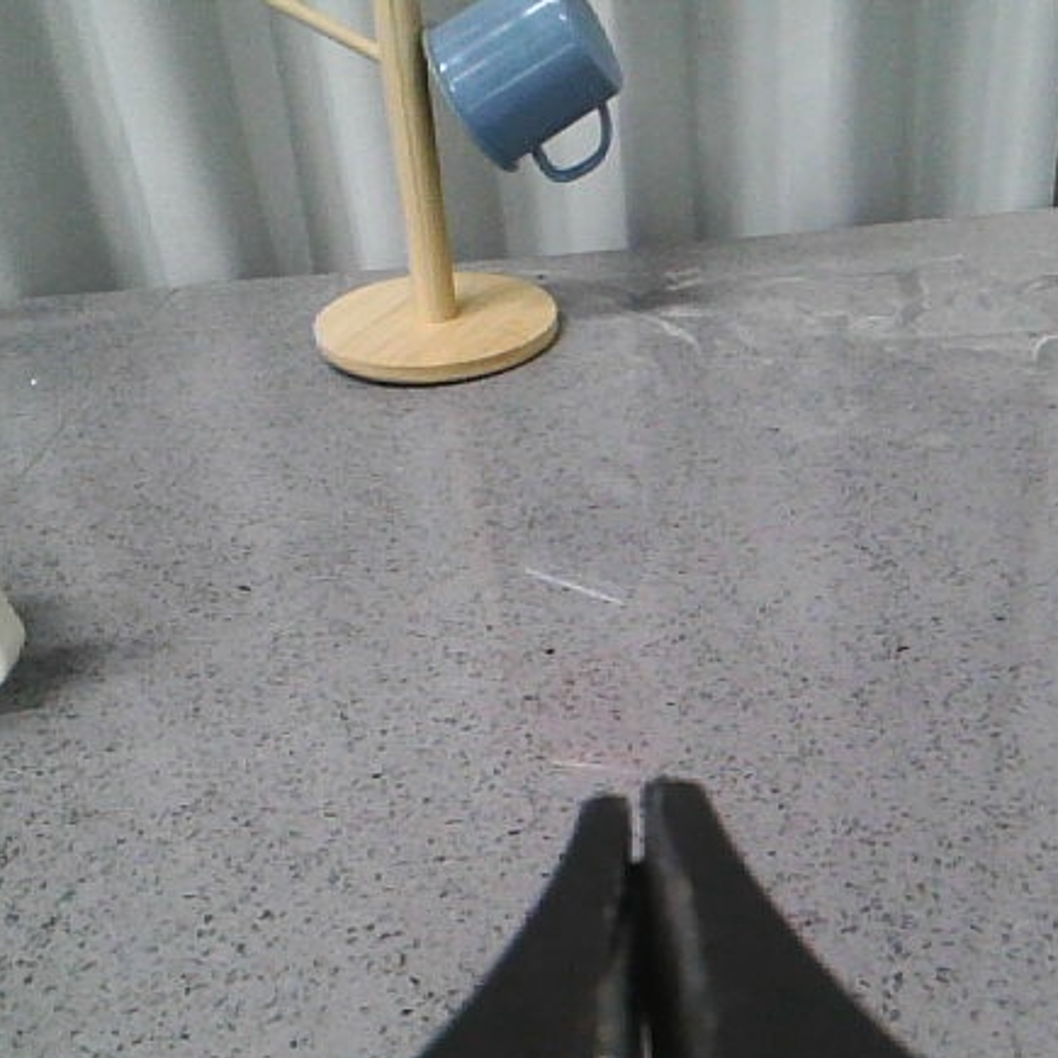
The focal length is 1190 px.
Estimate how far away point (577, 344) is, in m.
0.616
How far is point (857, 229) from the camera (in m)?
0.740
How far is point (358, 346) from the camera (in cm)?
59.7
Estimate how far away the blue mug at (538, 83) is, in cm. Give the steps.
Actual span ~ 8.0 cm
Edges: (462, 122), (612, 47)
Apparent span = sqrt((612 - 462)**2 + (122 - 47)**2) = 168 px
Depth = focal length * actual span / apparent span = 1190 * 8.0 / 168 = 56.7 cm
